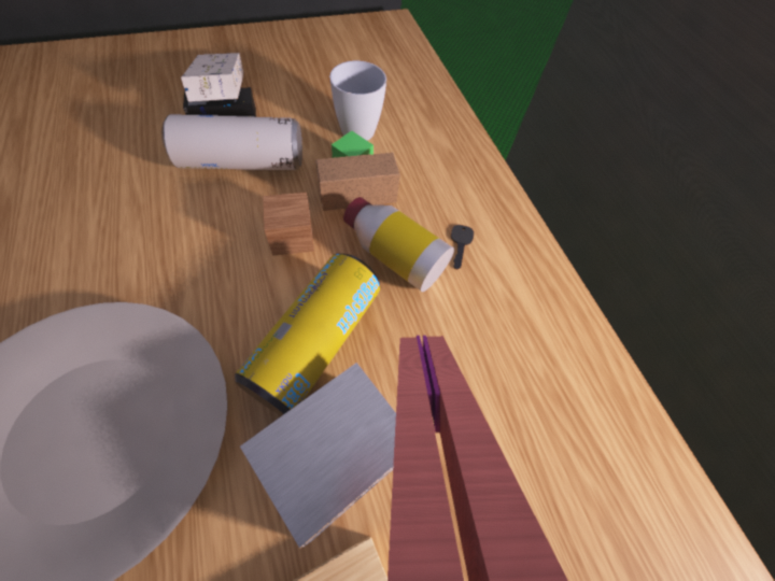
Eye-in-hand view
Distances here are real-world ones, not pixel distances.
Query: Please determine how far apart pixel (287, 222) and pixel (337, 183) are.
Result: approximately 6.7 centimeters
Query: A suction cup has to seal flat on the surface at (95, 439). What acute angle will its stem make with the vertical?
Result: approximately 0°
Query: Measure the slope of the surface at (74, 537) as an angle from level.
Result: approximately 21°
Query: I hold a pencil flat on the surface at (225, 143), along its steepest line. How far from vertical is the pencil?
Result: approximately 39°
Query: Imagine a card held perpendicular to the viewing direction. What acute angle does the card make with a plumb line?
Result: approximately 60°
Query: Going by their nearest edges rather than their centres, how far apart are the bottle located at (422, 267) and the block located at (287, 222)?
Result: approximately 3.2 centimeters
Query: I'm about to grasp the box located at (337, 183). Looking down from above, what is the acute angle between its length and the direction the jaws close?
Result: approximately 10°
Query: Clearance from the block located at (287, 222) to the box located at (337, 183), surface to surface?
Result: approximately 1.7 centimeters
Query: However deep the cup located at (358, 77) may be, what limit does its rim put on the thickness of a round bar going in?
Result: approximately 5.8 centimeters
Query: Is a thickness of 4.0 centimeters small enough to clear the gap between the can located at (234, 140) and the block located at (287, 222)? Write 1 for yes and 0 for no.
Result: 1
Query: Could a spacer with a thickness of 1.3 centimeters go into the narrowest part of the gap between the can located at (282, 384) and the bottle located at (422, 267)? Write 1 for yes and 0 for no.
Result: 1
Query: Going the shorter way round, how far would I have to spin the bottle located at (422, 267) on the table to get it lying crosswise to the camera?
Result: approximately 40°
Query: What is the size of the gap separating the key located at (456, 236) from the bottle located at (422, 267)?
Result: approximately 1.3 centimeters
